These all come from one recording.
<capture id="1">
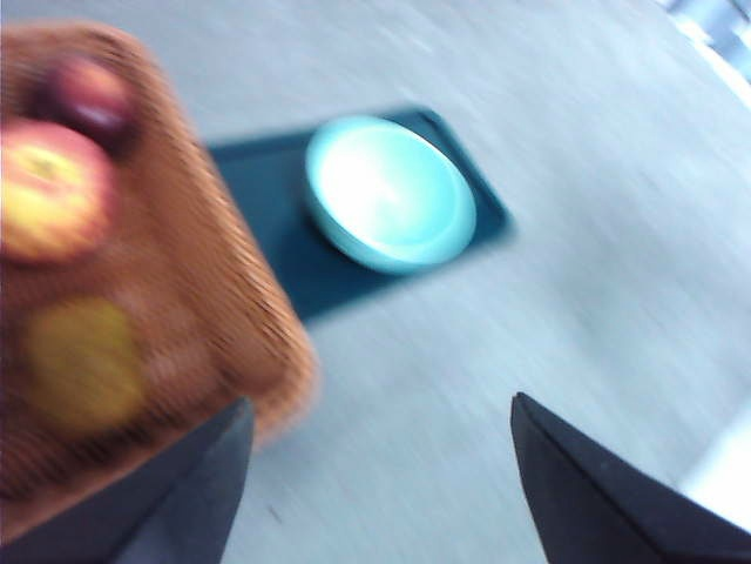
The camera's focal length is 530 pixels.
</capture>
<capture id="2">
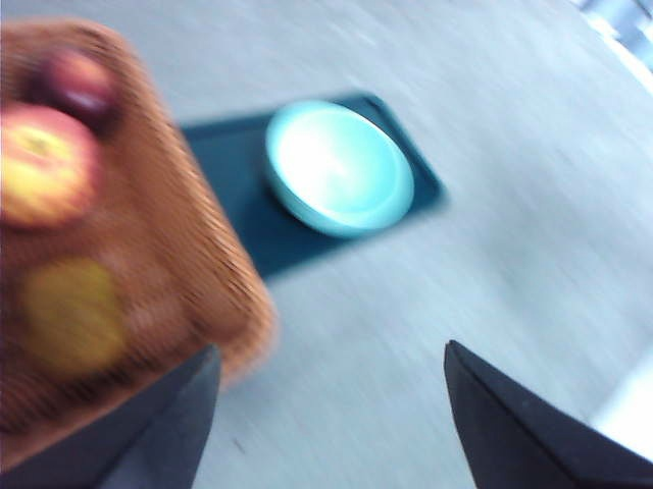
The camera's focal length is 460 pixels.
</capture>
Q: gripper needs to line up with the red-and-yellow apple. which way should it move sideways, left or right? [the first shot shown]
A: Left.
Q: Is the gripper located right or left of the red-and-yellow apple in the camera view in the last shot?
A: Right.
